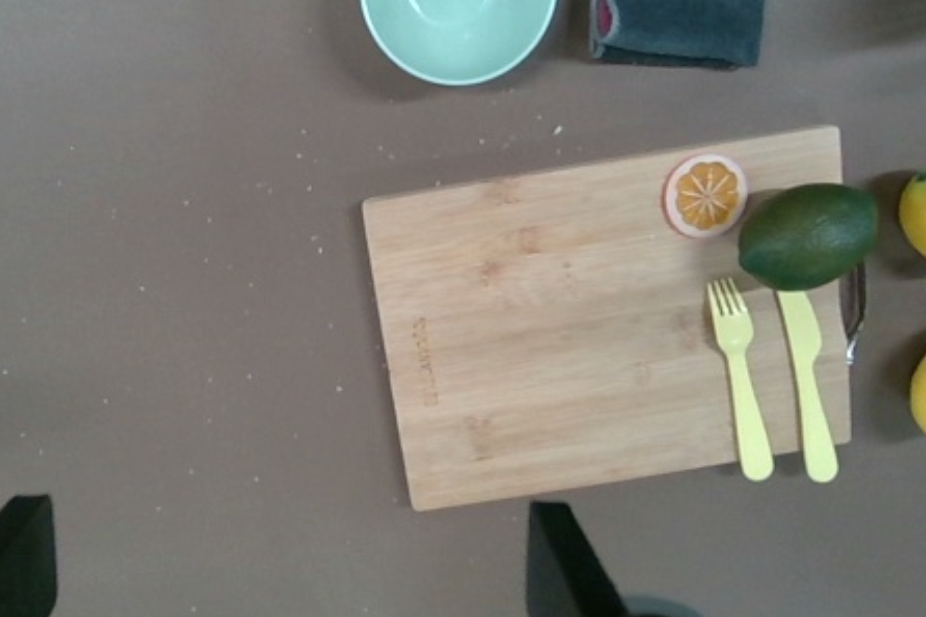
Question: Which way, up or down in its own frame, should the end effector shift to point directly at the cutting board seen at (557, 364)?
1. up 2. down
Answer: 2. down

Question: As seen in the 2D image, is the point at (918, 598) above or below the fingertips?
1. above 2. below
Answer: 2. below

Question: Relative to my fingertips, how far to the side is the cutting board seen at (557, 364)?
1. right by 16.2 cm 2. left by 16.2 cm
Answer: 1. right by 16.2 cm

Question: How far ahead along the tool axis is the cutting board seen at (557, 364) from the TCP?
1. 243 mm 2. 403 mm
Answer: 2. 403 mm

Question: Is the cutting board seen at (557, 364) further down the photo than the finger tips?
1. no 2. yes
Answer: 1. no

